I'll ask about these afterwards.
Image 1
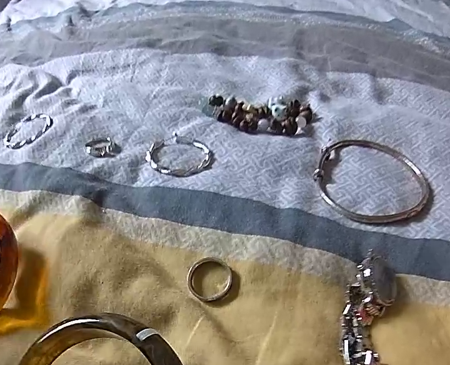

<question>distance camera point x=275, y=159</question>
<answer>Roughly 23.1 cm.</answer>
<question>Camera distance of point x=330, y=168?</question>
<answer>I'd say 22.7 cm.</answer>
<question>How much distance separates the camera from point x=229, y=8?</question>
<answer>That's 51.5 cm.</answer>
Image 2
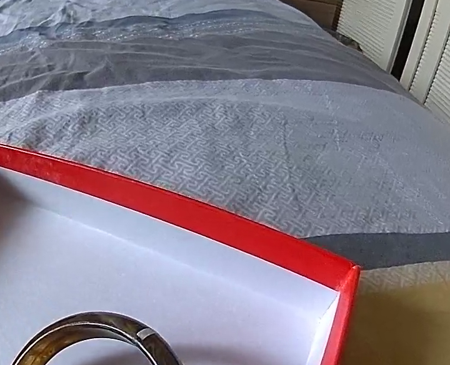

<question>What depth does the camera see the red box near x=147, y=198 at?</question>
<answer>The camera is 15.1 cm from the red box near x=147, y=198.</answer>
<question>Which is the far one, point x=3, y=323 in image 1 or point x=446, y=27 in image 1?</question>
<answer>The more distant is point x=446, y=27 in image 1.</answer>
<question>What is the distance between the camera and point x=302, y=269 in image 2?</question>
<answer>Point x=302, y=269 in image 2 sits about 14.1 cm away.</answer>
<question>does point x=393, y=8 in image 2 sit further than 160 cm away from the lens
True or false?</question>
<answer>False</answer>
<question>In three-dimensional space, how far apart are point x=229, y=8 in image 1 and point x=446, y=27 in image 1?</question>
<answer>Best guess: 34.2 cm.</answer>
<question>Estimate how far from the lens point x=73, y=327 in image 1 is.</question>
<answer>That's 11.8 cm.</answer>
